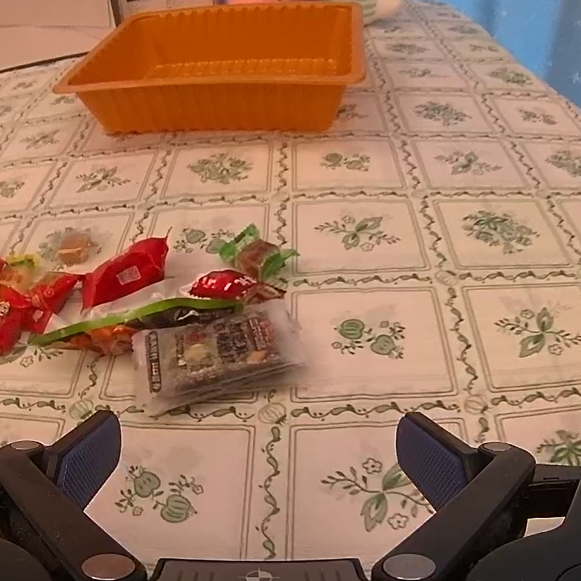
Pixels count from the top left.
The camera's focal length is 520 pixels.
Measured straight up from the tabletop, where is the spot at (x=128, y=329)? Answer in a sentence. Measured up from the tabletop, the spot at (x=128, y=329) is at 23mm.
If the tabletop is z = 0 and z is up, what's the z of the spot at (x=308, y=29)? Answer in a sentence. The spot at (x=308, y=29) is 42mm above the tabletop.
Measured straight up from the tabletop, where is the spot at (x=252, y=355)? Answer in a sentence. Measured up from the tabletop, the spot at (x=252, y=355) is at 21mm.
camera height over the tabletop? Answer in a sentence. The lens's height over the tabletop is 220mm.
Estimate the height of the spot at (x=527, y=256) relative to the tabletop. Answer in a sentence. The spot at (x=527, y=256) is 0mm above the tabletop.
